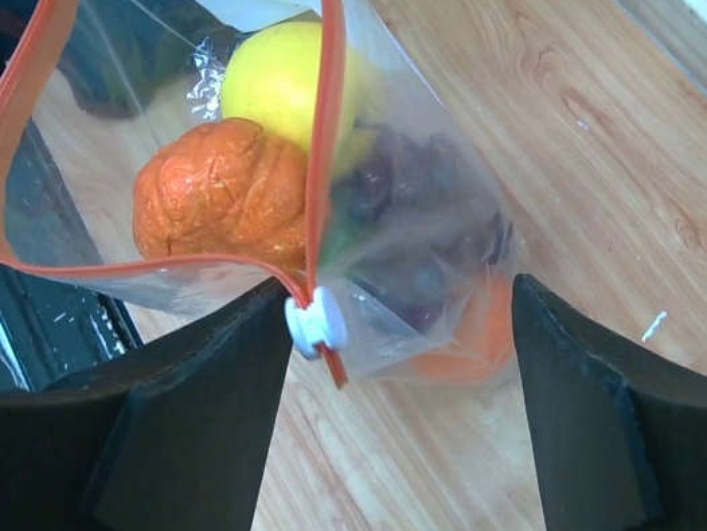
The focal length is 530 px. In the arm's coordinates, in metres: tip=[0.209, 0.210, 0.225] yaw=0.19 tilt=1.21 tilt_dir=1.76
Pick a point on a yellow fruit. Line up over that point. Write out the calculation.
Yellow fruit: pixel (273, 70)
Going straight down, the gripper lands at: (412, 356)
Error right in the picture ≈ -0.060 m
Error up in the picture ≈ 0.106 m
Picture right, in the arm's axes = (cos(yaw), sin(yaw)) = (cos(0.19), sin(0.19)) = (0.982, 0.189)
Picture up, in the arm's axes = (-sin(yaw), cos(yaw)) = (-0.189, 0.982)
Move = error right · picture right + error up · picture up = -0.060 · (0.982, 0.189) + 0.106 · (-0.189, 0.982) = (-0.079, 0.093) m
Target = tip + move = (0.209, 0.210) + (-0.079, 0.093) = (0.130, 0.303) m
Distance to move = √((-0.079)² + 0.093²) = 0.122 m
Already lined up (within 0.02 m)? 0.122 ≥ 0.02, so no
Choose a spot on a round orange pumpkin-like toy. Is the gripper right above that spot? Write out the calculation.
Round orange pumpkin-like toy: pixel (219, 191)
Going straight down, the gripper lands at: (412, 356)
Error right in the picture ≈ -0.069 m
Error up in the picture ≈ 0.042 m
Picture right, in the arm's axes = (cos(yaw), sin(yaw)) = (cos(0.19), sin(0.19)) = (0.982, 0.189)
Picture up, in the arm's axes = (-sin(yaw), cos(yaw)) = (-0.189, 0.982)
Move = error right · picture right + error up · picture up = -0.069 · (0.982, 0.189) + 0.042 · (-0.189, 0.982) = (-0.076, 0.028) m
Target = tip + move = (0.209, 0.210) + (-0.076, 0.028) = (0.133, 0.238) m
Distance to move = √((-0.076)² + 0.028²) = 0.081 m
Lined up (within 0.02 m)? 0.081 ≥ 0.02, so no
